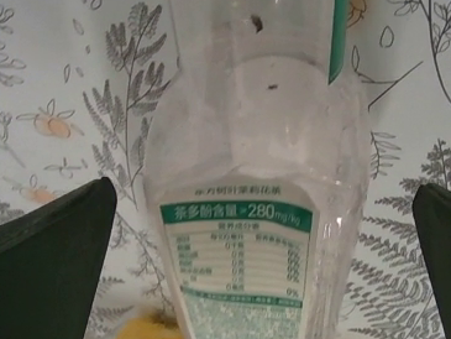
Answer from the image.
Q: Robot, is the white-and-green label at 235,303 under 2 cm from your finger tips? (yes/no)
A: no
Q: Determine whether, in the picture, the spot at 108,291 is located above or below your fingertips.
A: below
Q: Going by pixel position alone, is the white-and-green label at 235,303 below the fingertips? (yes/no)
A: yes
